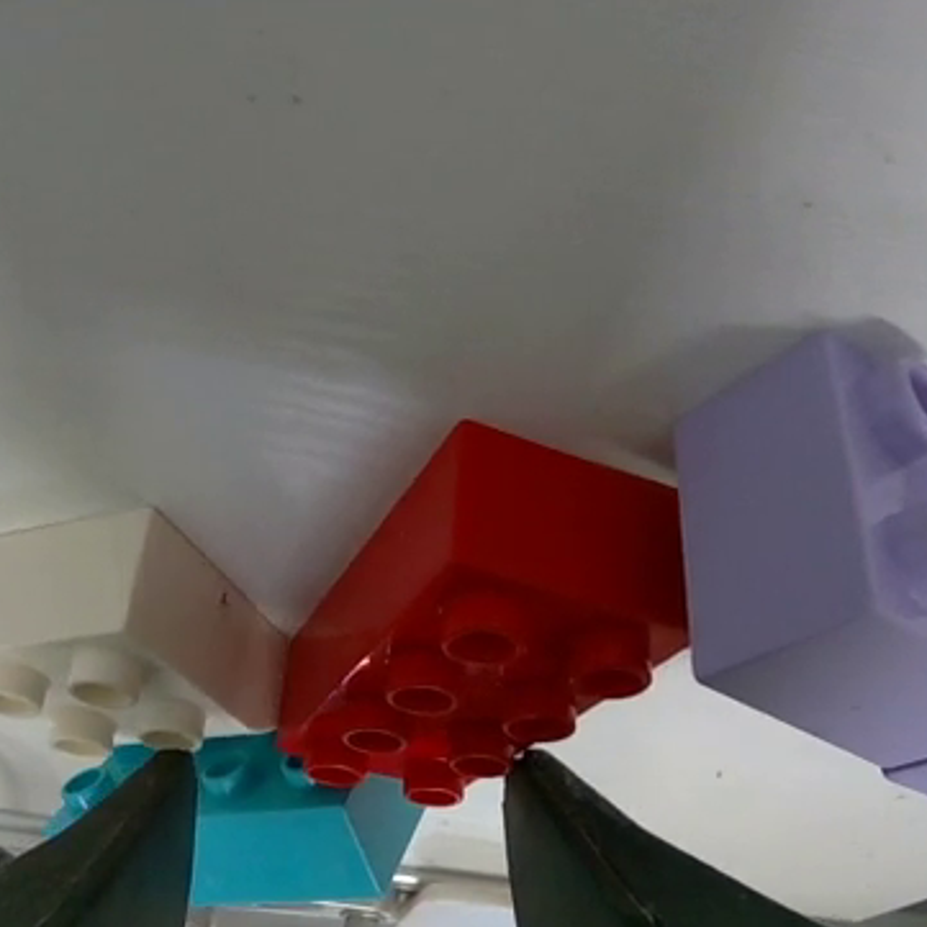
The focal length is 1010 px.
(1) Suppose a cable pulls the red lego at (x=512, y=597) and the cyan lego at (x=278, y=835) toward the lens at the same speed. Does the red lego at (x=512, y=597) arrive first?
Solution: Yes.
(2) Sweeping your eyes across this photo in one direction, from which side, right or left, should you start so that the purple brick at (x=871, y=604) is seen before the red lego at (x=512, y=597)?
Solution: Right.
(3) Starting at the middle of the photo, does the path to the purple brick at (x=871, y=604) head away from or towards the right border?
Solution: Towards.
(4) Does a push to the left in the image carry the cyan lego at (x=278, y=835) toward or away from the red lego at (x=512, y=597)?
Solution: Away from.
(5) Flicking between left and right images of a stereo camera here, which would appear to jump more: the red lego at (x=512, y=597) or the cyan lego at (x=278, y=835)?
Solution: The red lego.
